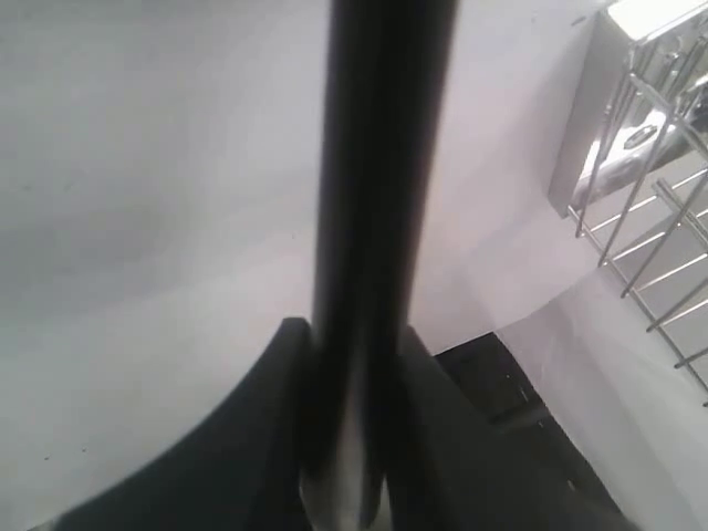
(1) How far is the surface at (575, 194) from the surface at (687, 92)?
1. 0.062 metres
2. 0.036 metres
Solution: 1. 0.062 metres
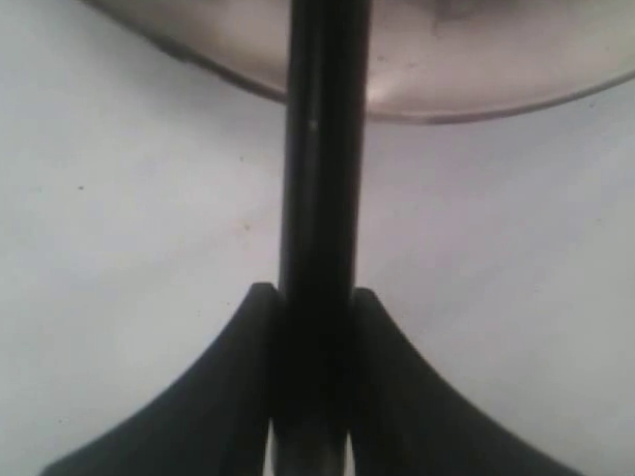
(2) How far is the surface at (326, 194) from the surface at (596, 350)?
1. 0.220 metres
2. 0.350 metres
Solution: 1. 0.220 metres
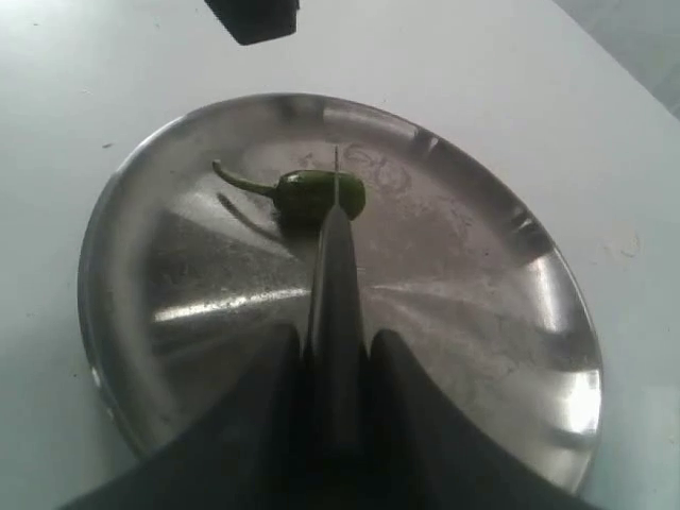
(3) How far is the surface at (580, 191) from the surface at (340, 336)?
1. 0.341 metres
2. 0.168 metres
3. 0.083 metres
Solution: 1. 0.341 metres
